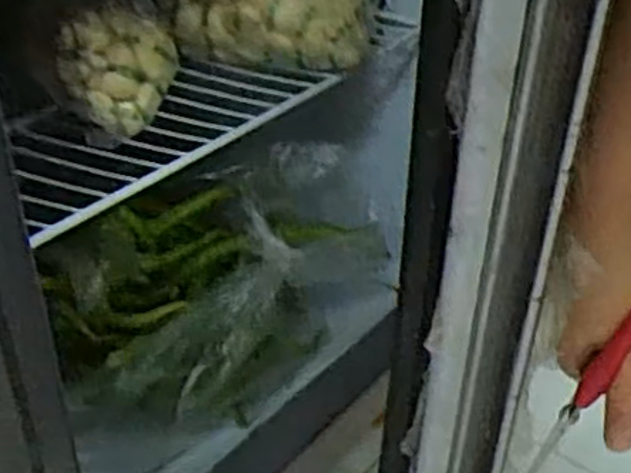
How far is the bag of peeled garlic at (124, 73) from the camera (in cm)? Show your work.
Edges: (117, 4), (117, 142)
True span ≈ 10.2 cm
Apparent span = 142 − 4 = 138 px
Focal length ≈ 900 px
Distance = focal length × true span ÷ apparent span = 900 × 10.2 ÷ 138 = 66.5 cm
